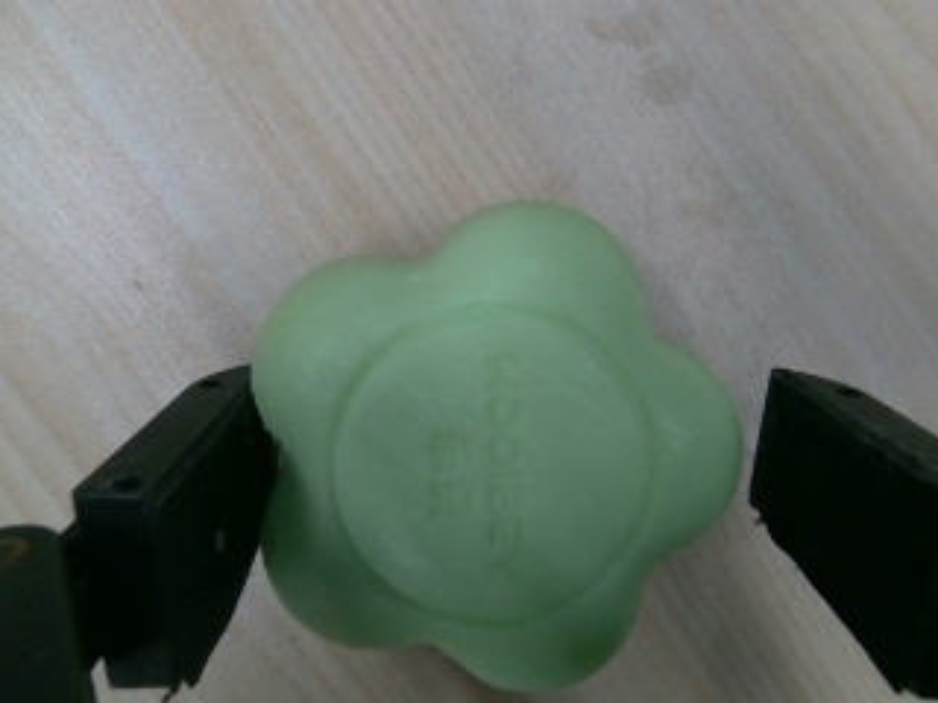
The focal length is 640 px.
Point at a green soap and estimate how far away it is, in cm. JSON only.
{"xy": [508, 434], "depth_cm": 7.3}
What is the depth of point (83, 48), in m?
0.100
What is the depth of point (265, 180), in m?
0.103
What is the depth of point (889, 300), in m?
0.108
